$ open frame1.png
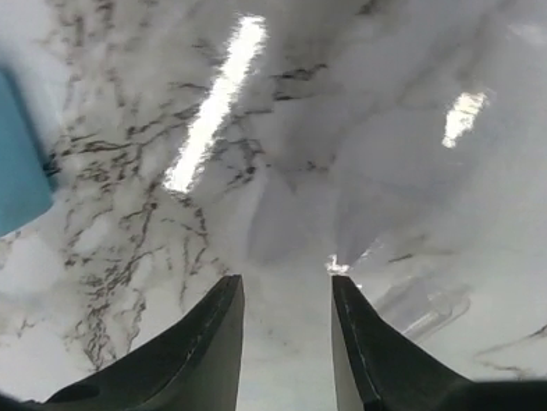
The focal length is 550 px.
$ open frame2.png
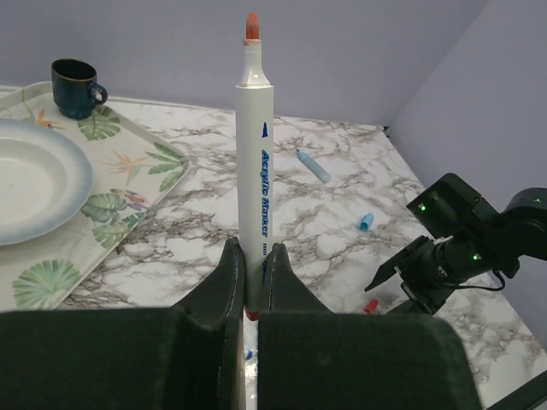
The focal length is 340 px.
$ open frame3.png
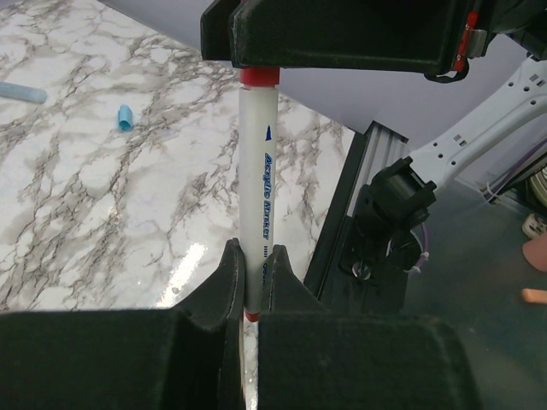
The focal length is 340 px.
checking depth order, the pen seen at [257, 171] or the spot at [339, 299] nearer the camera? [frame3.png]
the pen seen at [257, 171]
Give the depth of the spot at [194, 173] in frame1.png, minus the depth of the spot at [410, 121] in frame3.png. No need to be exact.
-590 millimeters
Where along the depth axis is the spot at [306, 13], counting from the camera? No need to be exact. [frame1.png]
118 millimeters
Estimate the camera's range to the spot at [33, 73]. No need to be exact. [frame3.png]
548 millimeters
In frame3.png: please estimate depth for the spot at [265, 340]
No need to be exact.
32 millimeters
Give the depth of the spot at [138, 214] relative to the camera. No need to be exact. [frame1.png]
157 millimeters
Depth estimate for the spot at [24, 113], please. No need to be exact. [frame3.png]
496 millimeters
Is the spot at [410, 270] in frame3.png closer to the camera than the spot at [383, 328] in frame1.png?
no
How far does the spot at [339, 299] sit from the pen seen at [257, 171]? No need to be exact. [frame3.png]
408 millimeters
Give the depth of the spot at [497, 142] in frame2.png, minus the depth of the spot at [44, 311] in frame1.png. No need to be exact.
591 millimeters
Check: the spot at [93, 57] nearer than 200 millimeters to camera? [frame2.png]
no
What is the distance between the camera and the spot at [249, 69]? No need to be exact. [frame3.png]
96 millimeters
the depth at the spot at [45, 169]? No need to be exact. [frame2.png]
473 millimeters
